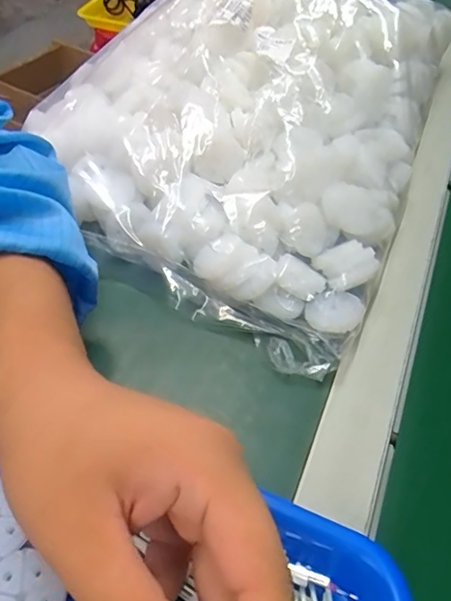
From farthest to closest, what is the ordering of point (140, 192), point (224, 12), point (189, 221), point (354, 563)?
point (224, 12) → point (140, 192) → point (189, 221) → point (354, 563)

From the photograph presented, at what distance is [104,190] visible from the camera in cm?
35.4

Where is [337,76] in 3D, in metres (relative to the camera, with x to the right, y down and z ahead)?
(0.099, -0.199, 0.436)

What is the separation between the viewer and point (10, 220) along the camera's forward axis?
26.8 centimetres

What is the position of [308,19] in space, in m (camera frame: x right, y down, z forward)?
(0.074, -0.250, 0.435)

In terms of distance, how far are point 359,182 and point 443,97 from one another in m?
0.337

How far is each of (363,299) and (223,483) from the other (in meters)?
0.206

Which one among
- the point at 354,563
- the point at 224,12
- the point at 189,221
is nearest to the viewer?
the point at 354,563

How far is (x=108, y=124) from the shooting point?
0.375 m

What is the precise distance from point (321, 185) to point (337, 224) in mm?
32

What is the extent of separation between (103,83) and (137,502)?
376 mm

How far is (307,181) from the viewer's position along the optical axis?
1.197 ft

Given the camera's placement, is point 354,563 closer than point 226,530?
No

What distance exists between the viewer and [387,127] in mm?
443

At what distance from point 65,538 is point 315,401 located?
18.9 cm

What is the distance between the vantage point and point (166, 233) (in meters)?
0.344

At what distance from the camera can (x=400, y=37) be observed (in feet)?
1.512

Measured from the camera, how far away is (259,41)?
428mm

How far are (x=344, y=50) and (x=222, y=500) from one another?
0.419 meters

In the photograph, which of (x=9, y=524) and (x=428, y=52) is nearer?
(x=9, y=524)

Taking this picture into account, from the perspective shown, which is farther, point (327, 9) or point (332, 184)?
point (327, 9)

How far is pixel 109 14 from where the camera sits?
3.219 feet

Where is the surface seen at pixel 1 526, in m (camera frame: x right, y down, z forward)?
(-0.108, 0.108, 0.239)
